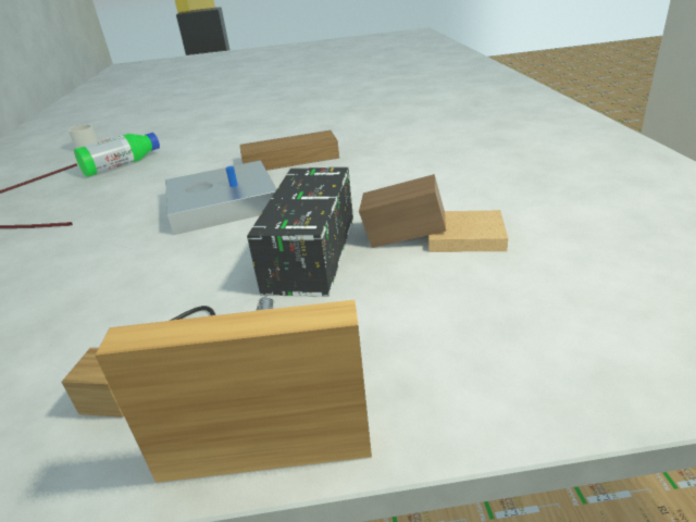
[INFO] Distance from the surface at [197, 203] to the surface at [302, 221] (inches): 9 in
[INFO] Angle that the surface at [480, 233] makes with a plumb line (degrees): 89 degrees
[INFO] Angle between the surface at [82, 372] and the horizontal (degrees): 0 degrees
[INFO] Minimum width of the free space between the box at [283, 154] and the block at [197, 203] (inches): 1 in
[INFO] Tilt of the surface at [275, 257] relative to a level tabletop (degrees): 90 degrees
